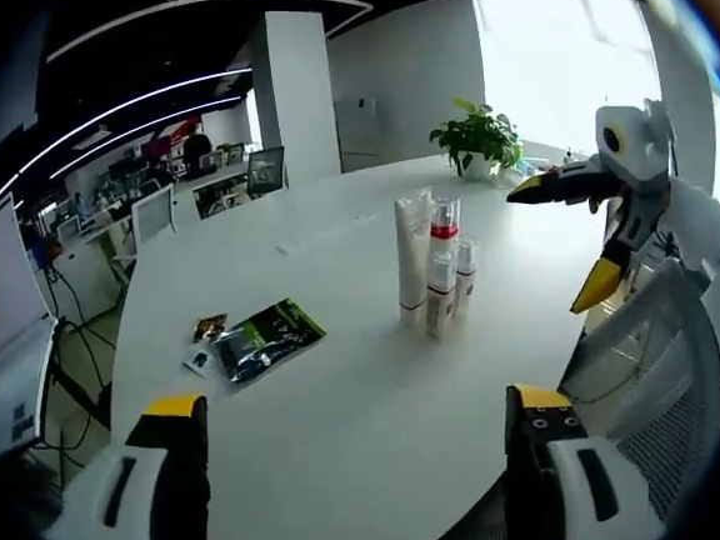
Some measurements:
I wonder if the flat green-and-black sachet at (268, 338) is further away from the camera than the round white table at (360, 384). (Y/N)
Y

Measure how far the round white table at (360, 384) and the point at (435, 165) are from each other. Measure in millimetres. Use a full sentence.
The straight-line distance between the round white table at (360, 384) and the point at (435, 165) is 1342 millimetres.

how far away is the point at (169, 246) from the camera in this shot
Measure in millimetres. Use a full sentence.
The depth of the point at (169, 246) is 765 millimetres.

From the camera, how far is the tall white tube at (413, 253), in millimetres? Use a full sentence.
The depth of the tall white tube at (413, 253) is 306 millimetres.

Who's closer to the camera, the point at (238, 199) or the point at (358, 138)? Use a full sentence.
Comparing the point at (238, 199) with the point at (358, 138), the nearer to the camera is the point at (238, 199).

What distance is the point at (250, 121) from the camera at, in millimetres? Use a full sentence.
From the viewpoint of this photo, the point at (250, 121) is 4258 millimetres away.

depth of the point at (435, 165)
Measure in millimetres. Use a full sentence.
Looking through the camera, the point at (435, 165) is about 1347 millimetres away.

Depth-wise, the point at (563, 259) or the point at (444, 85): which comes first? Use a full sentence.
Between the point at (563, 259) and the point at (444, 85), the lens is nearest to the point at (563, 259).

